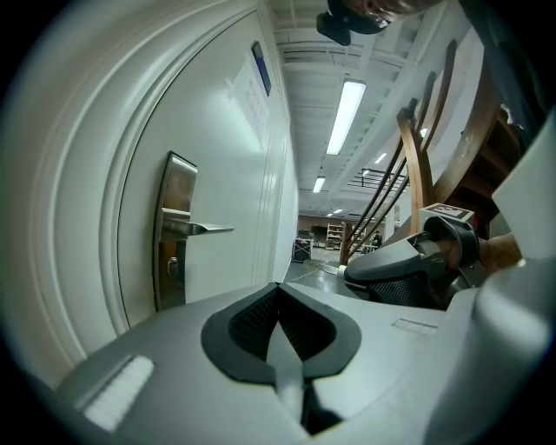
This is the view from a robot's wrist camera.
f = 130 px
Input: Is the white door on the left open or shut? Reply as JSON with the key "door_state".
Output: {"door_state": "shut"}
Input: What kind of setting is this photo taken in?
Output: Indoors, in a large workshop-like space
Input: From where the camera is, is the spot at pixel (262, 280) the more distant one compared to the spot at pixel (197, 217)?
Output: Yes.
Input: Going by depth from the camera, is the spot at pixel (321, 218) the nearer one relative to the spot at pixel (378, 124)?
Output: No.
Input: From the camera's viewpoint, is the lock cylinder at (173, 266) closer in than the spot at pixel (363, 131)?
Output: Yes.
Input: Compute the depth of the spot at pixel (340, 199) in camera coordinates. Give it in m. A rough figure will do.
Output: Approximately 3.8 m.
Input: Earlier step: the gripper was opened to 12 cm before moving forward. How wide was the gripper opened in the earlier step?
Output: 12 cm
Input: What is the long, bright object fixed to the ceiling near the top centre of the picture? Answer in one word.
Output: Light
